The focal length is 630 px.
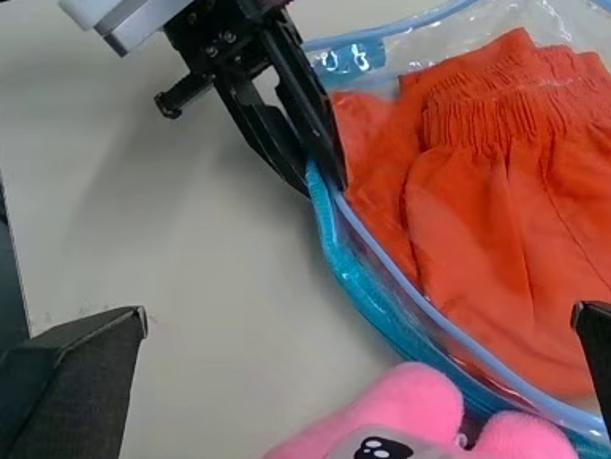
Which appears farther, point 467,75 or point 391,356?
point 467,75

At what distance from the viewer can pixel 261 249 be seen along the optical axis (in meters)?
0.284

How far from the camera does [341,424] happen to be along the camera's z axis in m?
0.178

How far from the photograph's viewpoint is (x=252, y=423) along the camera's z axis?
22.8cm

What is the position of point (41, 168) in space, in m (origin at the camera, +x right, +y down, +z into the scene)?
(-0.135, -0.031, 0.330)

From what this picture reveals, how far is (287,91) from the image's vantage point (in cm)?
26.8

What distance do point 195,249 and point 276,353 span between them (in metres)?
0.068

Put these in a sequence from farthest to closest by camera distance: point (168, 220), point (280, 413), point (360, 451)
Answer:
point (168, 220) → point (280, 413) → point (360, 451)

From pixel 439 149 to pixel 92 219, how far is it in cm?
16.7

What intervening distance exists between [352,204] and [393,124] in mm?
64

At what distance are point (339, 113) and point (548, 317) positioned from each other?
0.139m

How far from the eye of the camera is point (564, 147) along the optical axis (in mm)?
284

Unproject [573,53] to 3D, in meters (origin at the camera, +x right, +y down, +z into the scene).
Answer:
(0.142, -0.094, 0.331)

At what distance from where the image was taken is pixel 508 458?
0.178 metres

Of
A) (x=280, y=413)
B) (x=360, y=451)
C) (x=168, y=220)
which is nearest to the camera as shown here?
(x=360, y=451)

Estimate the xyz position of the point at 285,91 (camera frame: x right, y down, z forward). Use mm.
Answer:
(-8, -58, 268)

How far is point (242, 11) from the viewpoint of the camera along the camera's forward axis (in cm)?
25.0

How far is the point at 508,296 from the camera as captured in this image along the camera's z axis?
23.8 centimetres

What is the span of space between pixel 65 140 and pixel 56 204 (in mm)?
50

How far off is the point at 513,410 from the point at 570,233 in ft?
0.309

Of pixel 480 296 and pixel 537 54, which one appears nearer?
pixel 480 296

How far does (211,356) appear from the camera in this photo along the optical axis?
0.813ft
